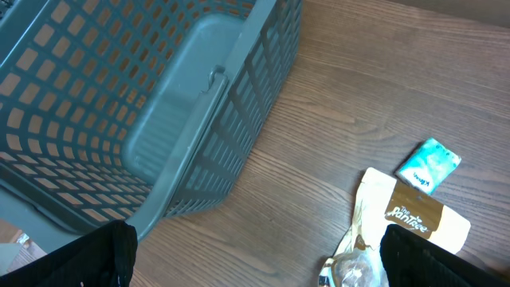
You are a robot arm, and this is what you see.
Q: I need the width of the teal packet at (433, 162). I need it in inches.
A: 2.1
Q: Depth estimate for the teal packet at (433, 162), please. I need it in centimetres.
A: 37.5
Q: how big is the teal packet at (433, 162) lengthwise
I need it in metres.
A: 0.075
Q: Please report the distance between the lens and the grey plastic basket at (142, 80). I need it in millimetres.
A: 472
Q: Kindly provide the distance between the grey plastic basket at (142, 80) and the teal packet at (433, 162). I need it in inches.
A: 19.6
